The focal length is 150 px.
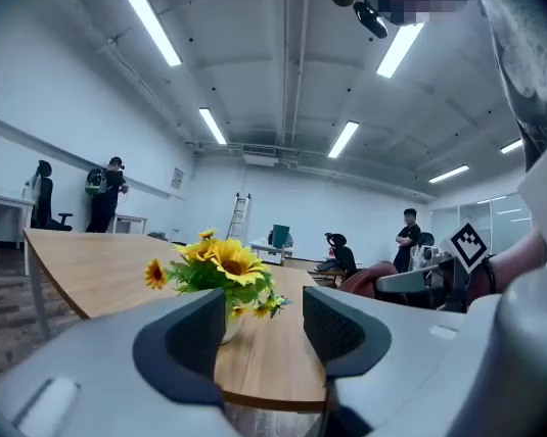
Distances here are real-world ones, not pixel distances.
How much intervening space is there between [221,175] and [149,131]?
2.434m

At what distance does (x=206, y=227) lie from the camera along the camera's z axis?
4.413 m

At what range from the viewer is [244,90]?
248.3 cm

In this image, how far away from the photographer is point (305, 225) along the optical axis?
441.0cm

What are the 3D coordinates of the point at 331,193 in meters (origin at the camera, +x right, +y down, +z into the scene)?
(1.773, -0.755, 4.512)

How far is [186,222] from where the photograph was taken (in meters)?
4.430

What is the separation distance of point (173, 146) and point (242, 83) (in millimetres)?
2492

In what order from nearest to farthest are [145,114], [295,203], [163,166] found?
1. [145,114]
2. [163,166]
3. [295,203]

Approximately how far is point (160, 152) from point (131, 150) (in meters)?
0.856

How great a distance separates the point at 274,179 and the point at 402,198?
14.553 ft

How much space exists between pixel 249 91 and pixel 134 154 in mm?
2696

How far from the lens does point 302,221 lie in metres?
4.425

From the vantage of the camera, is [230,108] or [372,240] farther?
[372,240]

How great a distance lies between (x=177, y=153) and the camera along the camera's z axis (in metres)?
3.670

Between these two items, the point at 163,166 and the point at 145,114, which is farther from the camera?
the point at 163,166

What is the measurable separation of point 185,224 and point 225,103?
3.615 meters

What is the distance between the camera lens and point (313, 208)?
4.465 metres

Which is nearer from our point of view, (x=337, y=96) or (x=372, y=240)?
(x=337, y=96)

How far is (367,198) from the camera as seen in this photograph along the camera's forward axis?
4.474m

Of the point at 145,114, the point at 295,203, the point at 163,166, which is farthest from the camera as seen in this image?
the point at 295,203

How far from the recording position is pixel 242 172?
15.259 feet

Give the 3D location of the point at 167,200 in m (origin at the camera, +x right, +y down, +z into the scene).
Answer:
(-2.920, -0.484, 3.680)

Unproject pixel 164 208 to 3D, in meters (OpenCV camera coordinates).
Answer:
(-2.962, -0.253, 3.610)
